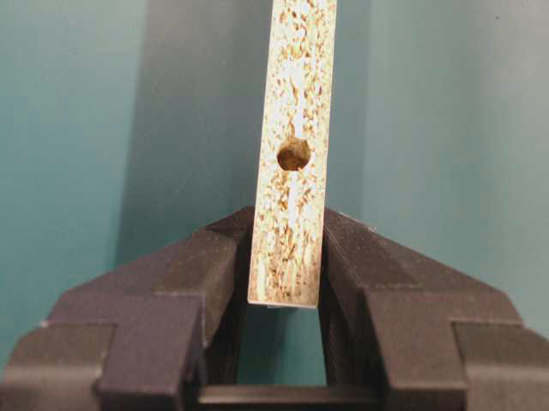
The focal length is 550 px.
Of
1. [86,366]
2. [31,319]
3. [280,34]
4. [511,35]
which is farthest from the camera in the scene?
[511,35]

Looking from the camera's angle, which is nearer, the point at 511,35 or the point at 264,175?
the point at 264,175

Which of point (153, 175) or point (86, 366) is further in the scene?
point (153, 175)

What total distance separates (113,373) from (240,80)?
0.123 metres

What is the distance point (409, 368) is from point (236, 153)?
0.363ft

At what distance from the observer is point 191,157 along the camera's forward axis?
170 millimetres

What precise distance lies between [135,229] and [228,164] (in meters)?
0.034

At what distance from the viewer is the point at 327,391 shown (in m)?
0.075

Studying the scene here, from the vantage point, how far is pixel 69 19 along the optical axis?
6.93 inches

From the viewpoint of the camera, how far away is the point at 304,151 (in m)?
0.142

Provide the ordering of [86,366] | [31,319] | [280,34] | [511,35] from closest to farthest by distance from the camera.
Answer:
1. [86,366]
2. [280,34]
3. [31,319]
4. [511,35]

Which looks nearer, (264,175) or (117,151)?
(264,175)

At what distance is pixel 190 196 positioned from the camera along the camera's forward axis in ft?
0.549

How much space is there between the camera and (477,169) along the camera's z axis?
17.3cm

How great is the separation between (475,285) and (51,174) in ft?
0.423

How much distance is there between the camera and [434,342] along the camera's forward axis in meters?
0.074

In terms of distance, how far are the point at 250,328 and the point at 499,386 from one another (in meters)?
0.101

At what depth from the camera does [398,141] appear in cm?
17.3

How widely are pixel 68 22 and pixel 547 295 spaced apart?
0.174 m

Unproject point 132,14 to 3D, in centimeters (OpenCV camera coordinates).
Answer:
(-4.3, -6.1, 17.7)

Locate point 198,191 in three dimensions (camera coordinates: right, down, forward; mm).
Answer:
(-20, -3, 168)

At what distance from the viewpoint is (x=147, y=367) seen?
7.0cm

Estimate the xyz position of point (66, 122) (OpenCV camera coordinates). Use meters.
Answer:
(-0.062, -0.025, 0.170)
